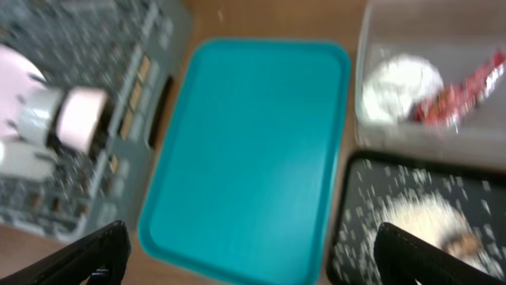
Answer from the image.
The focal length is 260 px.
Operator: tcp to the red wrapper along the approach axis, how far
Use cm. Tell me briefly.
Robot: Something like 27.4 centimeters.
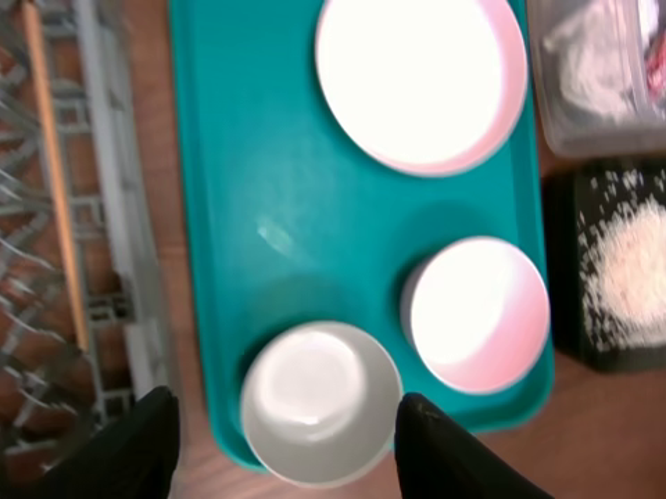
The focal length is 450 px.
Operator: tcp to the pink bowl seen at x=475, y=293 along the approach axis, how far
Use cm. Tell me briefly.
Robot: Something like 26.1 centimeters.
